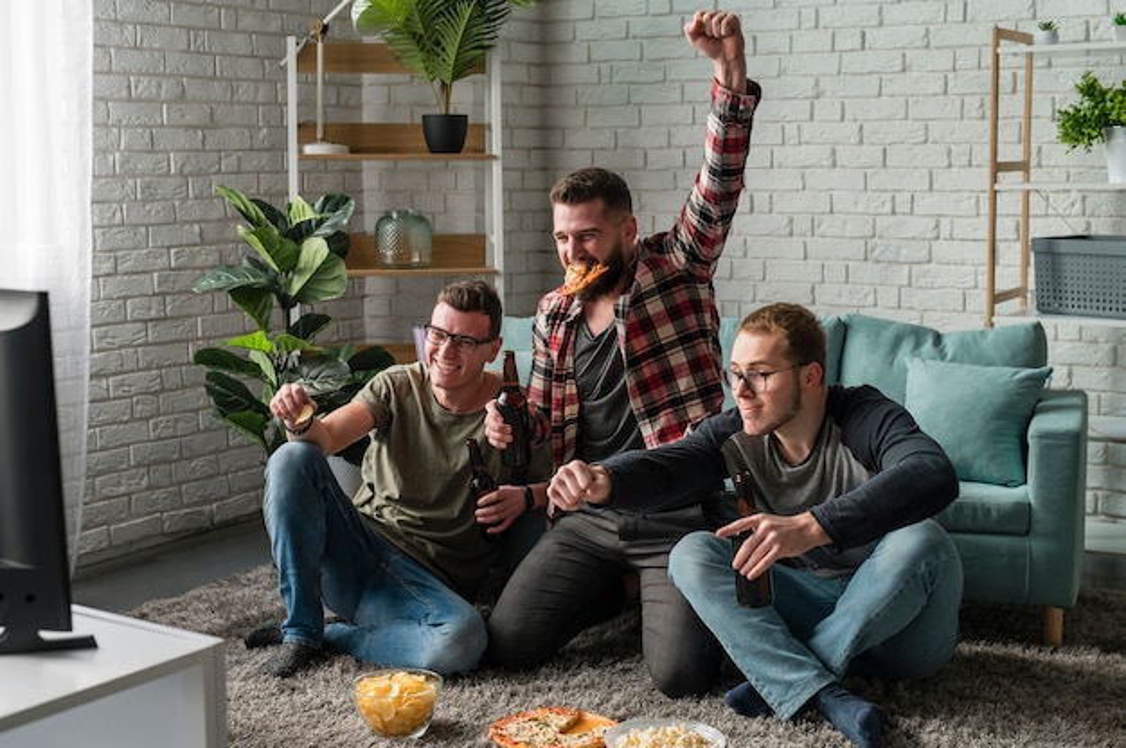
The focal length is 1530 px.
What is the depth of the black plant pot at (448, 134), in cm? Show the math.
Edges: (422, 130), (468, 130)
True size: about 15.7 cm
Size in the image = 468 - 422 = 46 px
Depth = focal length * true size / size in the image = 1530 * 15.7 / 46 = 522.2 cm
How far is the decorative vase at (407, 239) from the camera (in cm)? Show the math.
Edges: (374, 239), (433, 239)
True size: about 20.2 cm
Size in the image = 433 - 374 = 59 px
Depth = focal length * true size / size in the image = 1530 * 20.2 / 59 = 523.8 cm
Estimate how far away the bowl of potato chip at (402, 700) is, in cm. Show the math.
Edges: (353, 694), (439, 694)
True size: about 18.1 cm
Size in the image = 439 - 353 = 86 px
Depth = focal length * true size / size in the image = 1530 * 18.1 / 86 = 322.0 cm
